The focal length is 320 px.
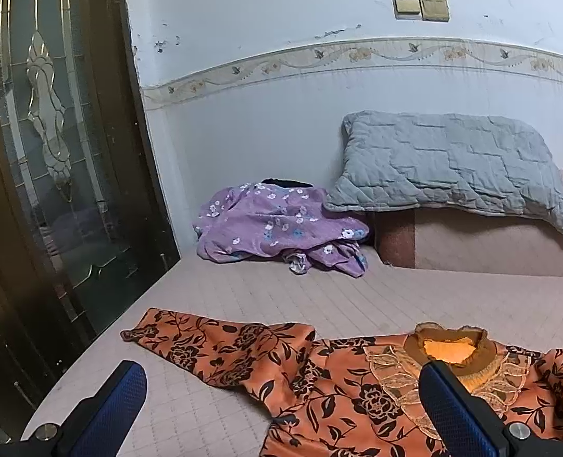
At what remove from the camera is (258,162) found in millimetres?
1153

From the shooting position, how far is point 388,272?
0.716 metres

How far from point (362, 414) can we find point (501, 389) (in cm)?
21.5

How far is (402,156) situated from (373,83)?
363mm

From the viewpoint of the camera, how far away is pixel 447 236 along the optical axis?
69.5cm

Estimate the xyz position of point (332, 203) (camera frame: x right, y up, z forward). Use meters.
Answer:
(0.117, 0.058, 0.736)

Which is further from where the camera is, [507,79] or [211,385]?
[507,79]

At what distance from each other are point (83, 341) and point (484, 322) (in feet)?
3.722

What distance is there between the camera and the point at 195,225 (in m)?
1.025

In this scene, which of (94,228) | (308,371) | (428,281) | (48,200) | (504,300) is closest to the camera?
(308,371)

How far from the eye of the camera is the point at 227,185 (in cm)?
124.1

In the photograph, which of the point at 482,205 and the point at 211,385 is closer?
the point at 211,385

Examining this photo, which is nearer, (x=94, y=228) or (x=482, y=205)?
(x=482, y=205)

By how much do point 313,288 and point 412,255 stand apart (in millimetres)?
268

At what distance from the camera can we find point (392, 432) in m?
0.317

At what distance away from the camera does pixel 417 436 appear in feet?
0.991

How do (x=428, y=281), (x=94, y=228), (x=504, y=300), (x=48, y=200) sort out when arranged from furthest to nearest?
(x=94, y=228), (x=48, y=200), (x=428, y=281), (x=504, y=300)

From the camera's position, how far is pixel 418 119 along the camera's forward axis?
0.804m

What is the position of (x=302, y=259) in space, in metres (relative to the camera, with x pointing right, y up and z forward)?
(0.048, -0.071, 0.728)

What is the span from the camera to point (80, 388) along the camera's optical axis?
0.445m

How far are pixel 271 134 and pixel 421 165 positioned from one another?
1.932 feet

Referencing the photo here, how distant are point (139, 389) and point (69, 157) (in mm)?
1029

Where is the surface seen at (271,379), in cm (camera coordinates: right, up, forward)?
(-1.3, -19.4, 38.0)
